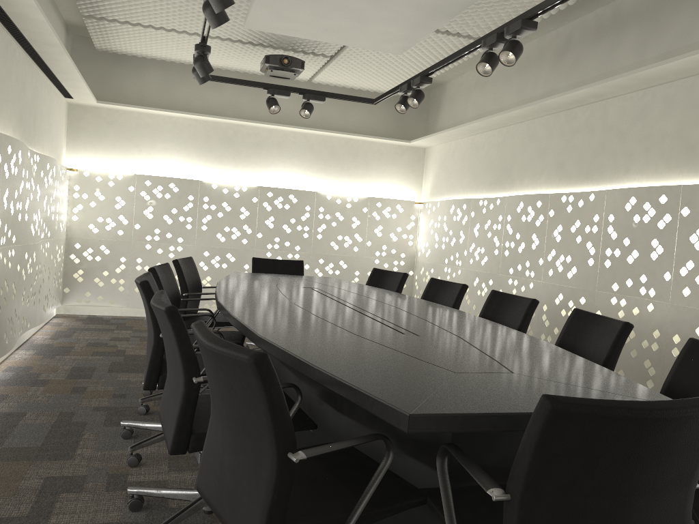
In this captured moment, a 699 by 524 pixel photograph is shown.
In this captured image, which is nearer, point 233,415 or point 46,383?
point 233,415

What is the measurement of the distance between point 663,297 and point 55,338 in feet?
14.1

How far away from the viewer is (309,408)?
7.64ft

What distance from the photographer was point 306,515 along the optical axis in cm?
134

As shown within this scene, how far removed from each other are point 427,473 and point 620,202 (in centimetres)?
270

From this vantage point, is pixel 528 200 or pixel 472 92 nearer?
pixel 528 200

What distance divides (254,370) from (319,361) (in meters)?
0.45

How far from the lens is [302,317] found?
241cm

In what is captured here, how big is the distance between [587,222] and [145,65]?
4.38 metres

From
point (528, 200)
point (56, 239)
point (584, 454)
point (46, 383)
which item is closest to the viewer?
point (584, 454)

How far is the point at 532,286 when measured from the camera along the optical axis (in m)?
4.70

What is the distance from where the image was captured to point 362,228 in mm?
6539

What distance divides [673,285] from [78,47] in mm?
5432

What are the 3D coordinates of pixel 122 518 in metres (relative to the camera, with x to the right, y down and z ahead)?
(-0.75, 0.85, 2.01)

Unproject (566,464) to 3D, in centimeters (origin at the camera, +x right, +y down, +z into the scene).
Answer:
(39, 36, 109)

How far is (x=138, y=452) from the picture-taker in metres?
2.59

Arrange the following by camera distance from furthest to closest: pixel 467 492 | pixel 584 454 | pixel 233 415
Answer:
pixel 467 492 → pixel 233 415 → pixel 584 454

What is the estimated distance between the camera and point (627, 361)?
142 inches

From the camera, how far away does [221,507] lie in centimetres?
141

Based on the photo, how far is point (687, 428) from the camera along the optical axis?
112 centimetres

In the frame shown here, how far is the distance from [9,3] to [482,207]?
3825 mm

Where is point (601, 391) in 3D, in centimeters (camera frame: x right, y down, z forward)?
(64, 33, 154)

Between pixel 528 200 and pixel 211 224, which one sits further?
pixel 211 224
